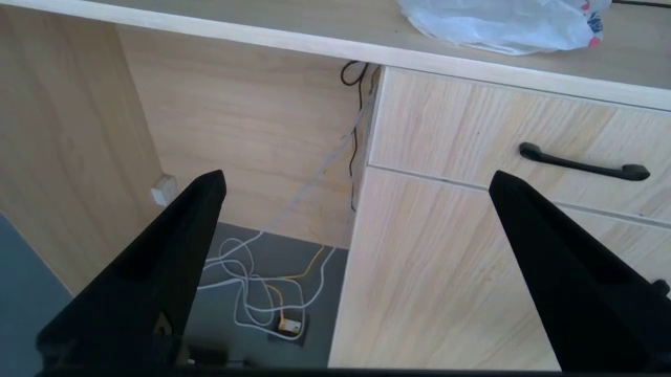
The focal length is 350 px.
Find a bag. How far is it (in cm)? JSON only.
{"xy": [506, 26], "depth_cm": 33.3}
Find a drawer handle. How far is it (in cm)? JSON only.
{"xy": [632, 172], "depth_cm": 36.1}
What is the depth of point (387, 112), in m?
0.379
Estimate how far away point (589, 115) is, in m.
0.344
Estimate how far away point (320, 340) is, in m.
1.083
